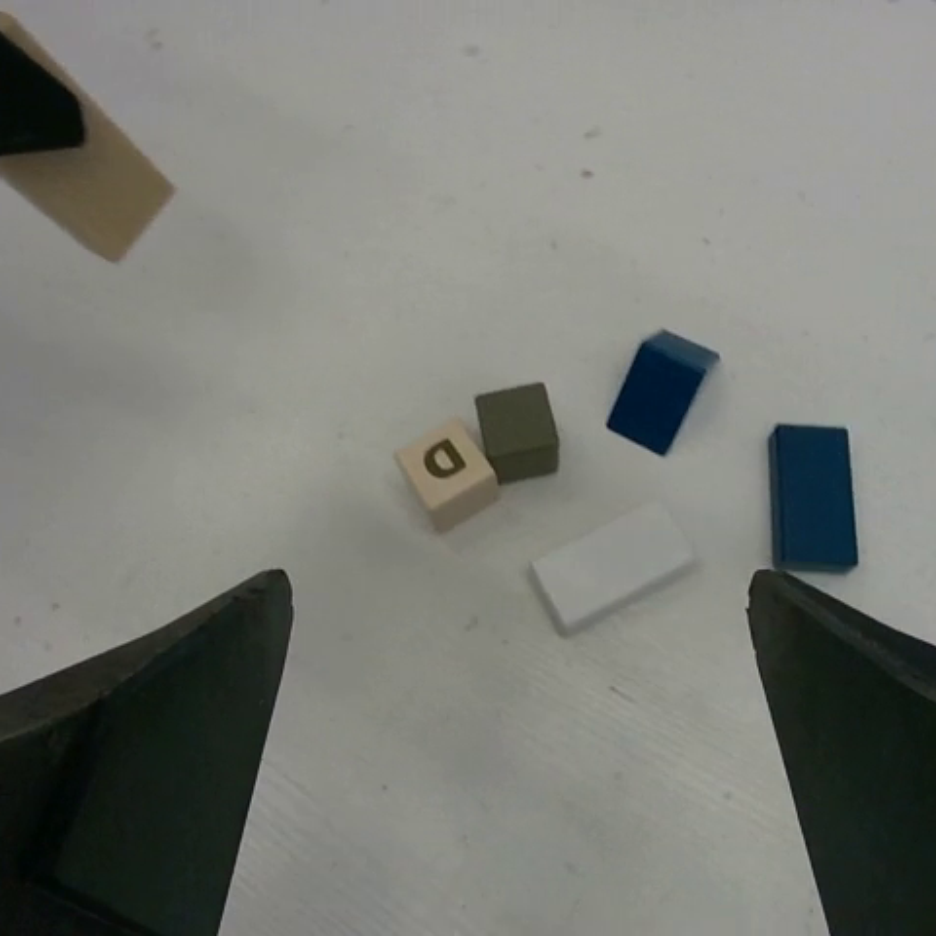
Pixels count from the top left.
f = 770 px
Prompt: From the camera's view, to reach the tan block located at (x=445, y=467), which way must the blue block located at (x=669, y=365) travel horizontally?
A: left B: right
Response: A: left

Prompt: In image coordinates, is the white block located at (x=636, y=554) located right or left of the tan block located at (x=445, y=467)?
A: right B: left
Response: A: right

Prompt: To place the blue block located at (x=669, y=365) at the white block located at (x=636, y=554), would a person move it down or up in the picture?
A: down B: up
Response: A: down

